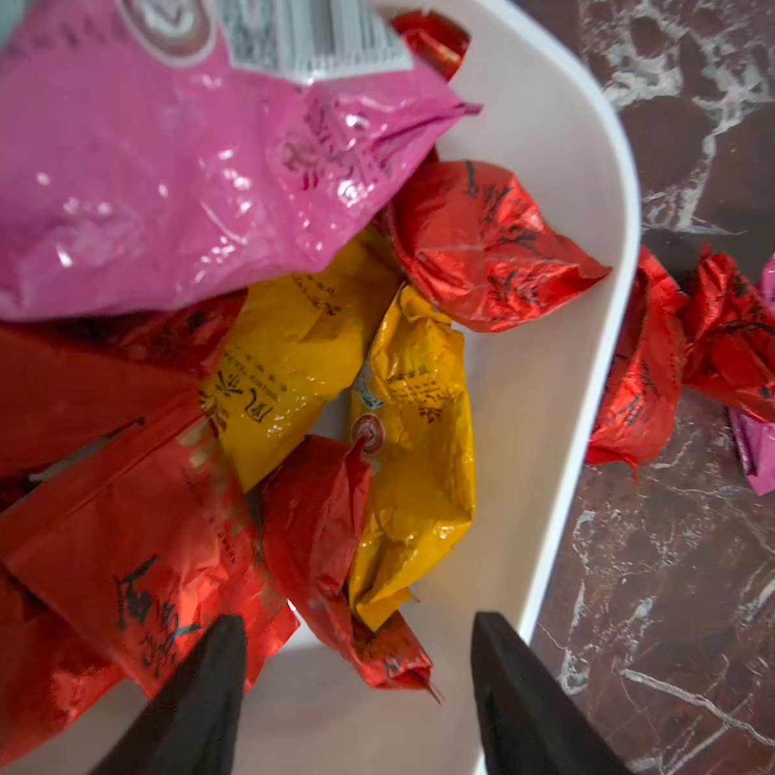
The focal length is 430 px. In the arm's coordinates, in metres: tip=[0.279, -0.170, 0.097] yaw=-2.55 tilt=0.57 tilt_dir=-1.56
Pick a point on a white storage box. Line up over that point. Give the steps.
White storage box: at (567, 321)
Going straight down, the gripper lands at: (327, 582)
Error right in the image: about 0.088 m
Error up in the image: about 0.071 m
Image right, in the arm's axes = (cos(yaw), sin(yaw)) = (cos(-2.55), sin(-2.55)) = (-0.830, -0.558)
Image up, in the arm's axes = (-sin(yaw), cos(yaw)) = (0.558, -0.830)
Move = error right * image right + error up * image up = 0.088 * (-0.830, -0.558) + 0.071 * (0.558, -0.830) = (-0.033, -0.108) m
New position = tip + move = (0.279, -0.170) + (-0.033, -0.108) = (0.246, -0.278) m
Distance to move = sqrt((-0.033)^2 + (-0.108)^2) = 0.113 m
Lined up before moving (within 0.02 m)? 0.113 >= 0.02, so no
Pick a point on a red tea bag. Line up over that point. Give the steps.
Red tea bag: at (387, 661)
Going straight down, the gripper lands at: (327, 582)
Error right in the image: about 0.017 m
Error up in the image: about -0.023 m
Image right, in the arm's axes = (cos(yaw), sin(yaw)) = (cos(-2.55), sin(-2.55)) = (-0.830, -0.558)
Image up, in the arm's axes = (-sin(yaw), cos(yaw)) = (0.558, -0.830)
Move = error right * image right + error up * image up = 0.017 * (-0.830, -0.558) + (-0.023) * (0.558, -0.830) = (-0.027, 0.010) m
New position = tip + move = (0.279, -0.170) + (-0.027, 0.010) = (0.252, -0.160) m
Distance to move = sqrt((-0.027)^2 + 0.010^2) = 0.029 m
Lined up before moving (within 0.02 m)? 0.029 >= 0.02, so no
